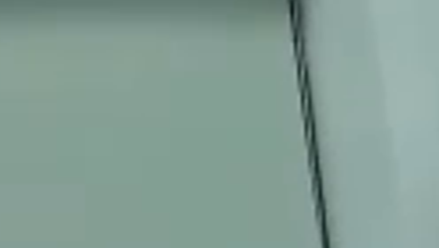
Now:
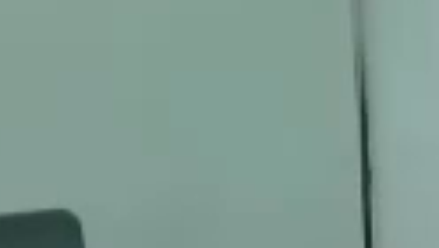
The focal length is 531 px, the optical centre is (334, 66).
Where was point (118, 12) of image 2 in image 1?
[88, 171]
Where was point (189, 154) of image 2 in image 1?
out of view
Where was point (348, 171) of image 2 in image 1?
out of view
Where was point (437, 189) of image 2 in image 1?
out of view
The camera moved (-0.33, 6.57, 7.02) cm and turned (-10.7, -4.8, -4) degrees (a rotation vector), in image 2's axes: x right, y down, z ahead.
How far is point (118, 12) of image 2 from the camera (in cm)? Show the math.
In image 1: (88, 171)
Lens distortion: too large to triangulate
Depth by eye ~ 72.3 cm
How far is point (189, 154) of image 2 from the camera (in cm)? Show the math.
In image 1: out of view, so can't triangulate
Depth by eye ~ 76.7 cm
